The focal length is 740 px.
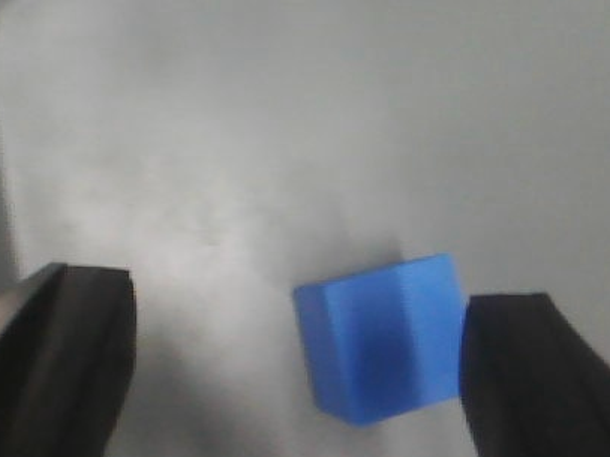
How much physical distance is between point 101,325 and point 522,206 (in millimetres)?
175

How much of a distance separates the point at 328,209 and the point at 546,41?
0.333 ft

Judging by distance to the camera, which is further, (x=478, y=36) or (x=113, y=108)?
(x=478, y=36)

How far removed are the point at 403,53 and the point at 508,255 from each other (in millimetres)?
75

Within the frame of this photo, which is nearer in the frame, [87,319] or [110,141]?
[87,319]

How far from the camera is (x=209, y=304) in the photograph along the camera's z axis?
220mm

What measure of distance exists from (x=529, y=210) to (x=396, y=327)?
8.0 cm

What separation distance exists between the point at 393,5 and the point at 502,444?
0.596 feet

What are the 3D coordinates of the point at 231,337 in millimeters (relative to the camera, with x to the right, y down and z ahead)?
(-22, 32, 222)

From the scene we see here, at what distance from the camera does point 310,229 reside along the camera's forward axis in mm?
231

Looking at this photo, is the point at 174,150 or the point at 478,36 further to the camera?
the point at 478,36

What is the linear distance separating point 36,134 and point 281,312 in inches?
3.49

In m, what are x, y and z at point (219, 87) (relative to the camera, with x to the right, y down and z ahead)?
(-0.027, -0.044, 0.226)

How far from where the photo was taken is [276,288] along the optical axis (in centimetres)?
22.7

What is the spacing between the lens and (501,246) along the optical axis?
24.2cm

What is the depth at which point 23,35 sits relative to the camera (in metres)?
0.209

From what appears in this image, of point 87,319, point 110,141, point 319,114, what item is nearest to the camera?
point 87,319

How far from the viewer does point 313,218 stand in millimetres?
232

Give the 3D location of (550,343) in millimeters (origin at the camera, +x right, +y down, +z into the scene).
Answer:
(33, 15, 102)

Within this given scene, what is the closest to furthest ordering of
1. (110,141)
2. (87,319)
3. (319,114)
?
(87,319) → (110,141) → (319,114)

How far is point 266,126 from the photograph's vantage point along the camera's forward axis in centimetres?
23.0

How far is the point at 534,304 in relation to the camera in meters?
0.112

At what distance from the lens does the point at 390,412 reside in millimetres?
190
